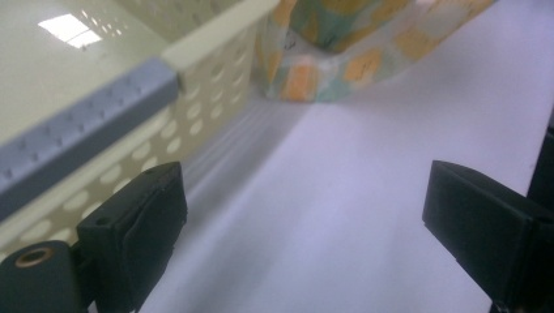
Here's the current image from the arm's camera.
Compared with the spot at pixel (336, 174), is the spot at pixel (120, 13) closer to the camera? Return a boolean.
false
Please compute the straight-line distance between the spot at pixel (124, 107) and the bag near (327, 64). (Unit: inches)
6.1 inches
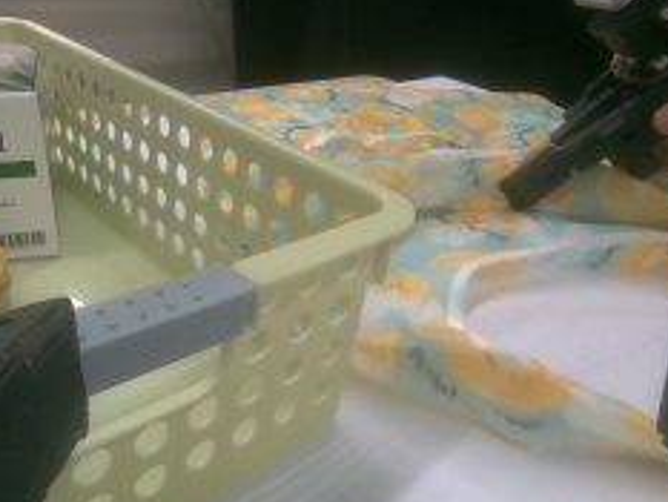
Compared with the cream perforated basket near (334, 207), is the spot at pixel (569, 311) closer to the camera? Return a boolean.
false
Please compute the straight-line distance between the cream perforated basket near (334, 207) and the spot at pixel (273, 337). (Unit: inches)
2.1 inches
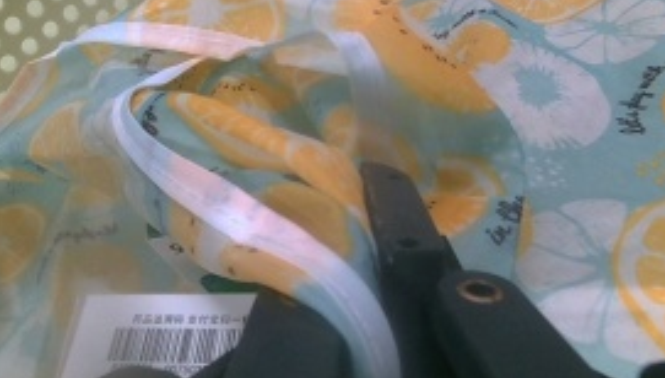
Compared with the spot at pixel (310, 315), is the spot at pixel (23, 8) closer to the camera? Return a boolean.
false
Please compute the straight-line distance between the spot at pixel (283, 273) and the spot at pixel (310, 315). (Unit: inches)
0.3 inches
